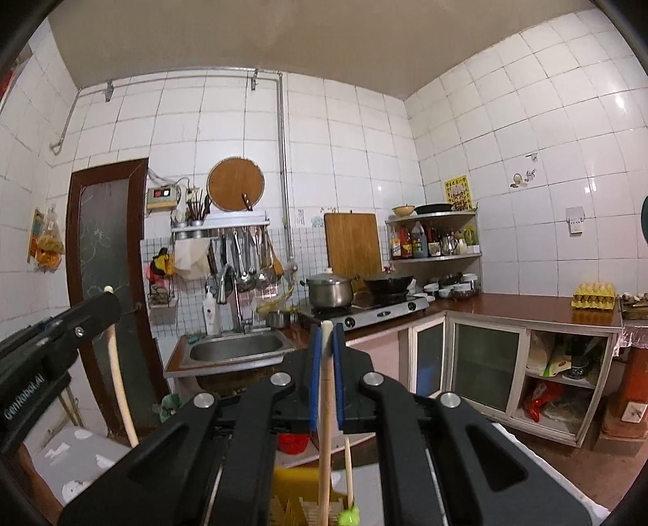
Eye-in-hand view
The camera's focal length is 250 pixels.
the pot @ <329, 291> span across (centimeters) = 22.6
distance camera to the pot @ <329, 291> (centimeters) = 126.1
